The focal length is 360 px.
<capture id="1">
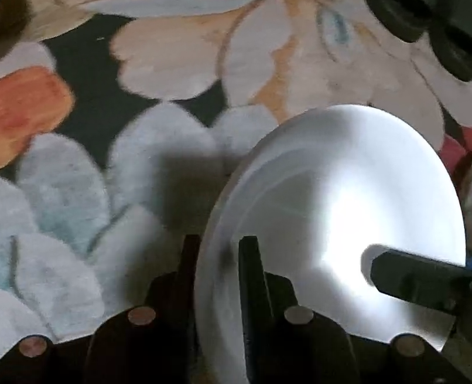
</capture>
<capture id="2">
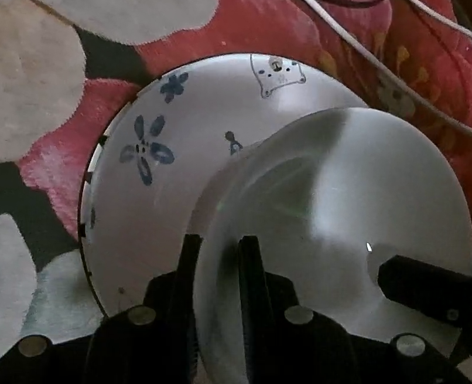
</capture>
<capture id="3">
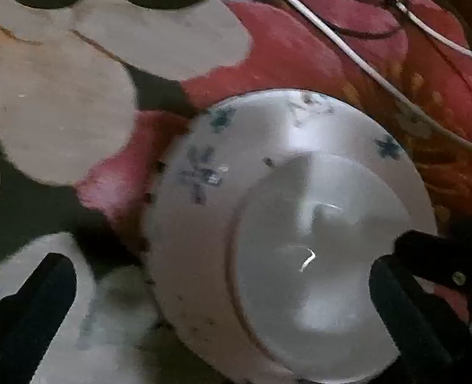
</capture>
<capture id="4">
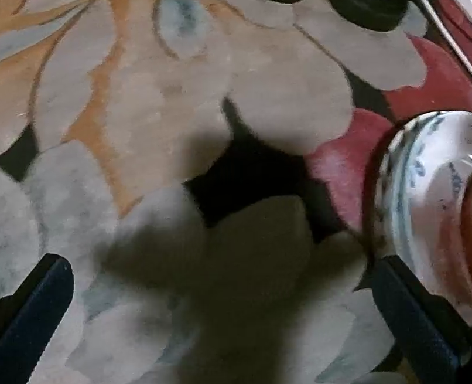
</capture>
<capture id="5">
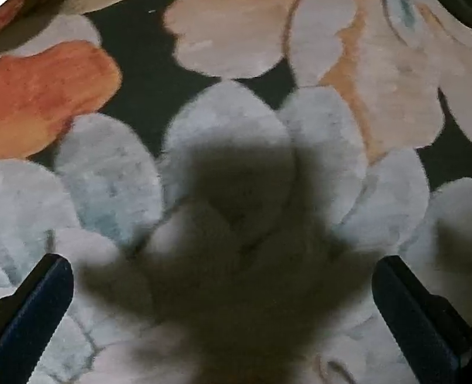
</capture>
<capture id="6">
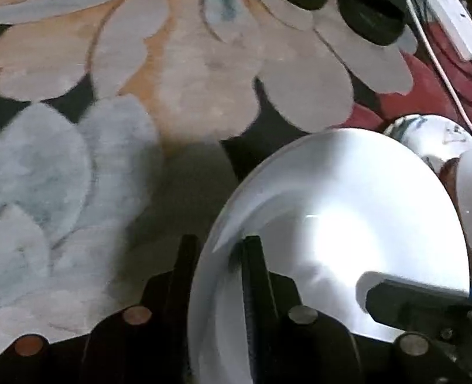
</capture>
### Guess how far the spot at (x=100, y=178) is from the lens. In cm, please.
25.0

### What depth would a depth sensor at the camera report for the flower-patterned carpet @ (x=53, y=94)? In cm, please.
24.7

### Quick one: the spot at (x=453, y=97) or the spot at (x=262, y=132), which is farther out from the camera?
spot at (x=453, y=97)

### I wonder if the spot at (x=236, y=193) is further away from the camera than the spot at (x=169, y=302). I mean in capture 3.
yes

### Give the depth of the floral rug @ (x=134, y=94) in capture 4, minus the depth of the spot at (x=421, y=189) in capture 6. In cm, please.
12.6

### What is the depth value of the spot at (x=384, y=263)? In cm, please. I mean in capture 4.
10.8

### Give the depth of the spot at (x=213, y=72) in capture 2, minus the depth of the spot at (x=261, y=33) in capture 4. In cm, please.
-10.3

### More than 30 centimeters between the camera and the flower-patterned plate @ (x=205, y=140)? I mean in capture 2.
no

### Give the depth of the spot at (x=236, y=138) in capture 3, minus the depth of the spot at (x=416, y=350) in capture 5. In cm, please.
14.1

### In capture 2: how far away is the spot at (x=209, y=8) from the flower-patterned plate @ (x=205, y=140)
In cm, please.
11.8

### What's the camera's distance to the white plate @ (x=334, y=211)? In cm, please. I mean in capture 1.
14.9

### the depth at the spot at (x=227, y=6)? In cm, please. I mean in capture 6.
32.1

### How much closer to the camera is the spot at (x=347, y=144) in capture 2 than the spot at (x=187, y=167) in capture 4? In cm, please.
11.9

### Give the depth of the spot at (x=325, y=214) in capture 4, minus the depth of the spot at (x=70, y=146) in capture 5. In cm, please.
5.6

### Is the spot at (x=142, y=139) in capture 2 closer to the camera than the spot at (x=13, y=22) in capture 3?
yes

